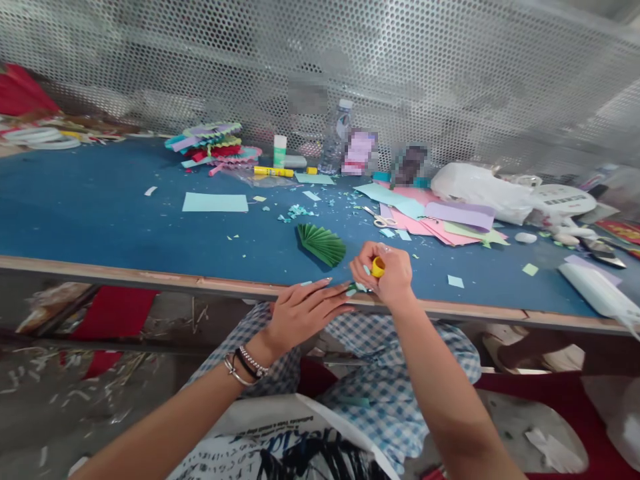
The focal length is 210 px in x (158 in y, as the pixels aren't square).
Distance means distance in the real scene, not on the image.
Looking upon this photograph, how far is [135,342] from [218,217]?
101.2cm

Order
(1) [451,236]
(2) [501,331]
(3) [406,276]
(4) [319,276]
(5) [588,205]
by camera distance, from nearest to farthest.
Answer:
(3) [406,276]
(4) [319,276]
(1) [451,236]
(5) [588,205]
(2) [501,331]

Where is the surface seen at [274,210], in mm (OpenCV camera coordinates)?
(-90, -79, 430)

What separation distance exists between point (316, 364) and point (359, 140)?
113.3 centimetres

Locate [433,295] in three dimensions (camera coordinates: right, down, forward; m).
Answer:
(0.176, 0.115, 0.314)

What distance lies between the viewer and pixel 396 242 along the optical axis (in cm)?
41.9

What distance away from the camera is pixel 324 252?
33.2 centimetres

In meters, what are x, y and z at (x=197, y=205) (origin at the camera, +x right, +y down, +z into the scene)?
(-0.226, -0.086, 0.400)

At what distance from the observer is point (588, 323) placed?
339 mm

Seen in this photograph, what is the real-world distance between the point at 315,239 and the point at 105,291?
51.65 inches

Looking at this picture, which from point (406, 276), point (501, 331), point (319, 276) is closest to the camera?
point (406, 276)

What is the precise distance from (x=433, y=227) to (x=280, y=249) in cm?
36.9

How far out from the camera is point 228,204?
0.420 m

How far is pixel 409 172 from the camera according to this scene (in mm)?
631

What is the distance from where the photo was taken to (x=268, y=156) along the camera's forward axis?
0.689m

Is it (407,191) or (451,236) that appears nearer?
(451,236)

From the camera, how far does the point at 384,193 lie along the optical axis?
59.6cm

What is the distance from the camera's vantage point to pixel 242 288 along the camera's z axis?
0.280 metres

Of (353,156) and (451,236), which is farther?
(353,156)

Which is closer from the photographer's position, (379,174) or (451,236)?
(451,236)

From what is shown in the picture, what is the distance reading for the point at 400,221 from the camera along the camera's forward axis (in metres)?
0.483

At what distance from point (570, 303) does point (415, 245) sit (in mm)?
310

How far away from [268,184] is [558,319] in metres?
0.664
